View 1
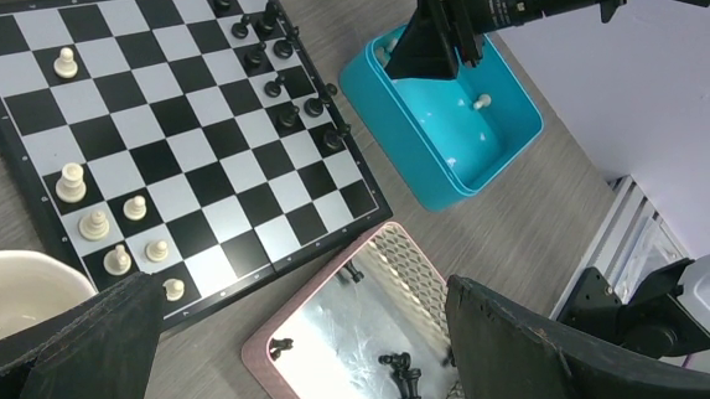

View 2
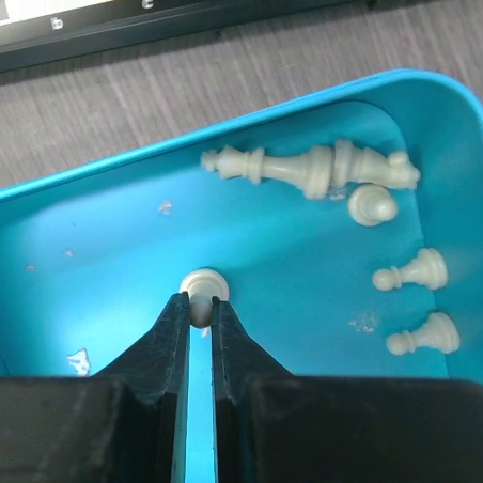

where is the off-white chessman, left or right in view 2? Right
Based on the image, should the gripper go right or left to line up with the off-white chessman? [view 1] Left
